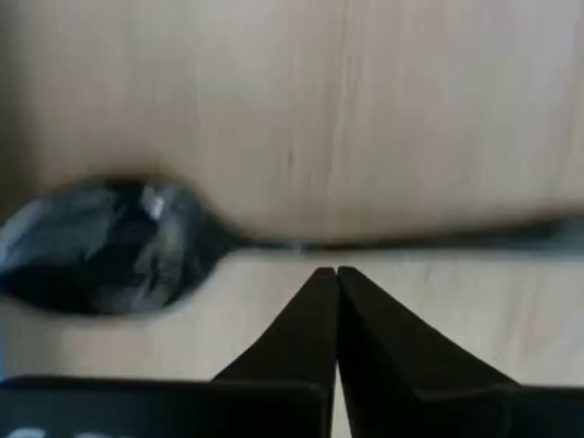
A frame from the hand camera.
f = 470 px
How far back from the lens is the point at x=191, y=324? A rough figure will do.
Around 14 cm.
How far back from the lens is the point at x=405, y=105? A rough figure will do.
Around 11 cm.
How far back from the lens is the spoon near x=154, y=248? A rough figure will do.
Around 12 cm.
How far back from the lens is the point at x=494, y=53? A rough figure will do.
Around 11 cm.
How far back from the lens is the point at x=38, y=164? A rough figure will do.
Around 13 cm.
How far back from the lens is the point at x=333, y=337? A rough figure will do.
Around 7 cm.
